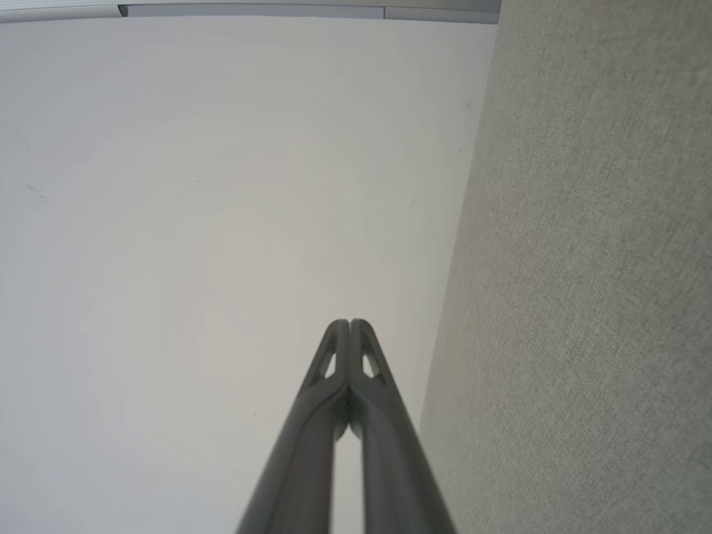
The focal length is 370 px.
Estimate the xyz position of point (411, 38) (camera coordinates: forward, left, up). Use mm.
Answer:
(492, -75, 311)

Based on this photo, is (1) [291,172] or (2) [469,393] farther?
(1) [291,172]

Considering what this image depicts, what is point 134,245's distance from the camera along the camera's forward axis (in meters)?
0.542

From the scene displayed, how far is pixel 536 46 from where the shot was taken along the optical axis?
240 mm

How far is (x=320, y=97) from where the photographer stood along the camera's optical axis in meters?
0.505

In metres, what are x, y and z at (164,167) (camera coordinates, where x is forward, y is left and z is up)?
(0.512, 0.274, 0.142)

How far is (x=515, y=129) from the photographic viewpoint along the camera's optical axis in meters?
0.265

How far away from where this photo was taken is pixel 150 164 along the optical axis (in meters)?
0.510

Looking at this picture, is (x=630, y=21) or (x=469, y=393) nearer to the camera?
(x=630, y=21)

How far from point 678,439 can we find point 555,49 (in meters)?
0.211

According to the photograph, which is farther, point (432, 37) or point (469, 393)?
point (432, 37)

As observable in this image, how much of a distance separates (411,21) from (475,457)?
0.524 metres

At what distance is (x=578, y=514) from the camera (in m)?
0.191

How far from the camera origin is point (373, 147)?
52.6cm

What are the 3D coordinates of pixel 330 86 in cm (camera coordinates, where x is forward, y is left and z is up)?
(50.3, 3.5, 25.1)

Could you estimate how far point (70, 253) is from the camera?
539mm

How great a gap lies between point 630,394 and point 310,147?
0.463m

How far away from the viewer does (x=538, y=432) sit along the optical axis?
0.227m

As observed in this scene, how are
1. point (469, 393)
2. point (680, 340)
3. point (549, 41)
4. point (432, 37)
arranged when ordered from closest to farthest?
point (680, 340), point (549, 41), point (469, 393), point (432, 37)

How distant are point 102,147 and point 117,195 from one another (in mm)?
69

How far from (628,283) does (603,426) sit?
0.230 ft

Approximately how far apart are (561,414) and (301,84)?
19.07 inches

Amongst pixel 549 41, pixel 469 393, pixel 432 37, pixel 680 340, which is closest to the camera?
pixel 680 340
